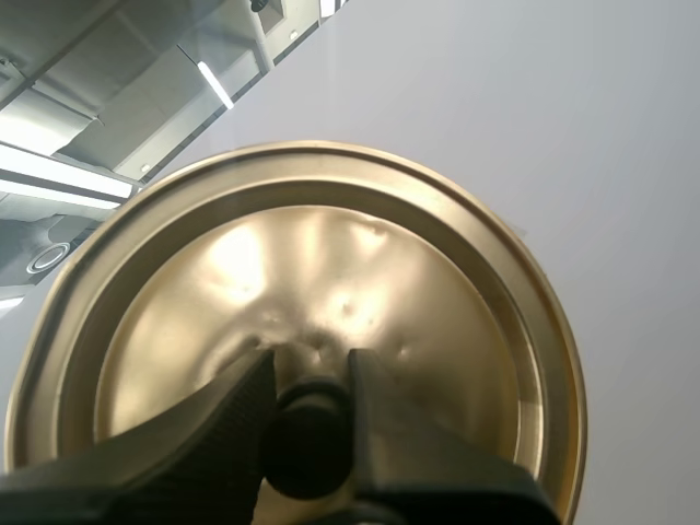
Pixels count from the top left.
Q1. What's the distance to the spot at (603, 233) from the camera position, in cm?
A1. The camera is 36.2 centimeters from the spot at (603, 233).

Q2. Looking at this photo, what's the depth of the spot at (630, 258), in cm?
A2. Maybe 36.3 centimeters.

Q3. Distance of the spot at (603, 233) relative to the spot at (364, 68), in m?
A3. Roughly 0.263 meters in a straight line.

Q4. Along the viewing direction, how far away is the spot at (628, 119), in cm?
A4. The spot at (628, 119) sits about 37.0 centimeters away.

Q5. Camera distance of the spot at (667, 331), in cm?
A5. Somewhere near 36.9 centimeters.

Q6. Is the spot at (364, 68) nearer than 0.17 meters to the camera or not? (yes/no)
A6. No.

